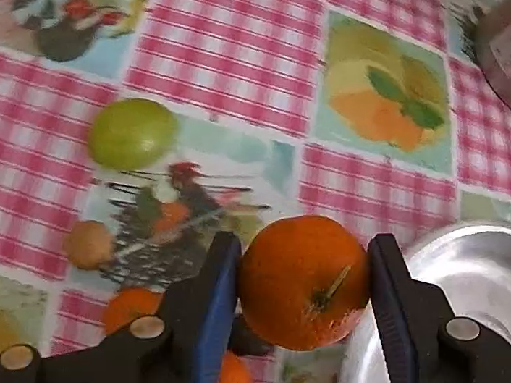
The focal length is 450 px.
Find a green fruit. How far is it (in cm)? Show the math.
Position in the image: (132, 132)
Edge pixels: (133, 98), (133, 170)
Span in pixels = 170 - 98 = 72 px
True span ≈ 3.9 cm
Depth = focal length × true span / span in pixels = 450 × 3.9 / 72 = 24.4 cm
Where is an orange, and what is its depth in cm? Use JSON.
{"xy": [305, 282], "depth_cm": 10.7}
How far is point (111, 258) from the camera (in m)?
0.222
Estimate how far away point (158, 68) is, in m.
0.278
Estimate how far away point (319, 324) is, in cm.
10.7
